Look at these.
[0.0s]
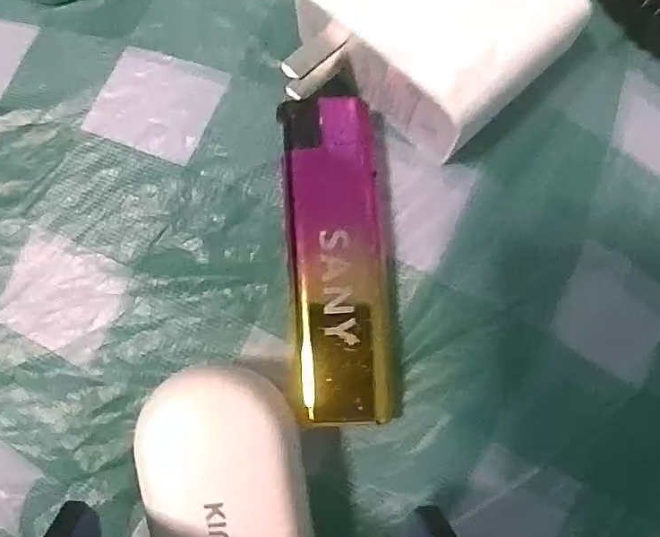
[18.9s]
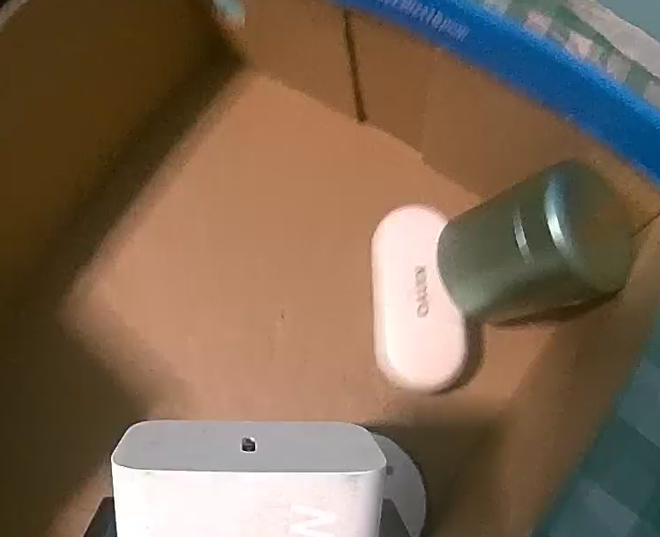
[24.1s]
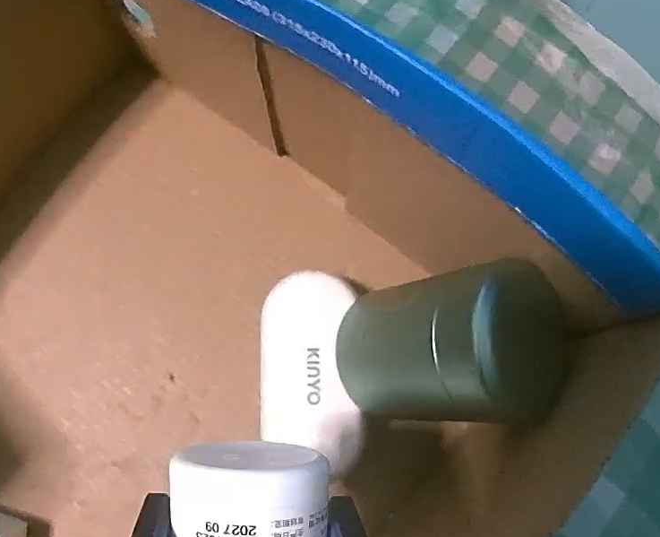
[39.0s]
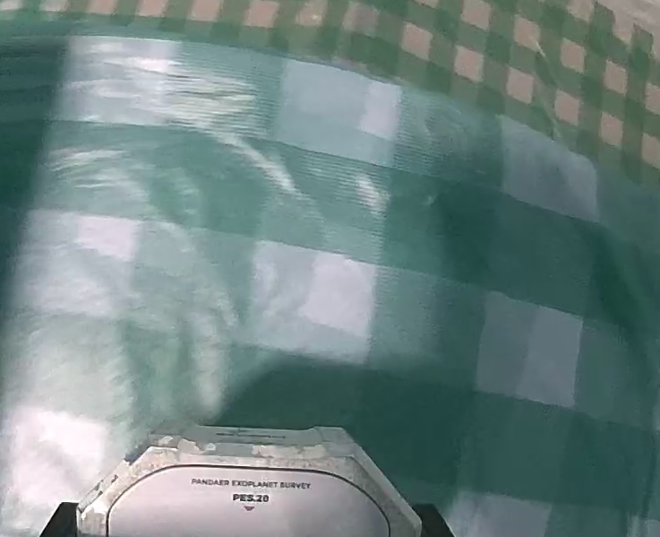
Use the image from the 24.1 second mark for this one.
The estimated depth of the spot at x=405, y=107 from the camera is 12.9 cm.
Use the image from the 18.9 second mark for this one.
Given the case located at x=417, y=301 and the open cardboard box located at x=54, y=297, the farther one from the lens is the open cardboard box.
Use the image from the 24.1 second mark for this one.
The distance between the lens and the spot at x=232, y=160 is 22.8 cm.
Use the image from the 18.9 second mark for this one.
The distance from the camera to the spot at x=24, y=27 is 17.4 cm.
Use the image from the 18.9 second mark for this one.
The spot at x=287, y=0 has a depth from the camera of 20.0 cm.
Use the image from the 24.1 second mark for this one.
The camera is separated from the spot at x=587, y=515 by 19.7 cm.
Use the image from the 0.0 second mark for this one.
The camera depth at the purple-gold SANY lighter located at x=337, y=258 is 12.7 cm.
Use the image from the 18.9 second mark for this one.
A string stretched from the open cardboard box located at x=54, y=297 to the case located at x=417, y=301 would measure 17.5 cm.
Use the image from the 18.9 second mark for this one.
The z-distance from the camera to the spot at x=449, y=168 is 24.3 cm.
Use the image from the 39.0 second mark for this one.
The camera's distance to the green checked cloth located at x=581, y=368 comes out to 16.2 cm.
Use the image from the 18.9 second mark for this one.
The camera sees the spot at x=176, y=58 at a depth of 26.1 cm.
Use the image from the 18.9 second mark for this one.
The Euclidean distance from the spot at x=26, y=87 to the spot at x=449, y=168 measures 18.2 cm.
